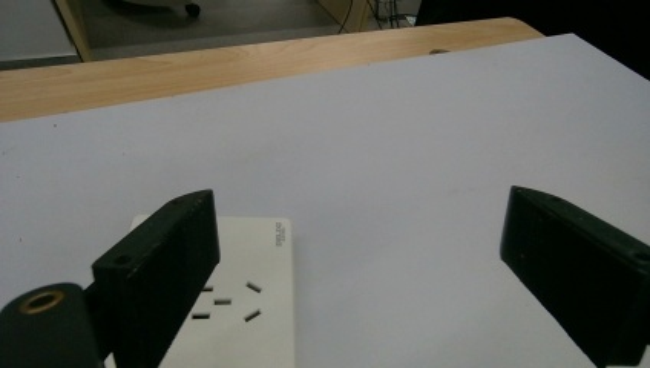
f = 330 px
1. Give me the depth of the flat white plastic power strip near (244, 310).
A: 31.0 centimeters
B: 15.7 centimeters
B
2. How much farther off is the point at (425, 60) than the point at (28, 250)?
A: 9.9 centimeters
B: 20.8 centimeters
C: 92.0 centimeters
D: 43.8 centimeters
B
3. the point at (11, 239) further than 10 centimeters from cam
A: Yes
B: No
A
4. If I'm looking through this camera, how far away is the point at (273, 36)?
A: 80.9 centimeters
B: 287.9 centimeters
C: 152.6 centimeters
C
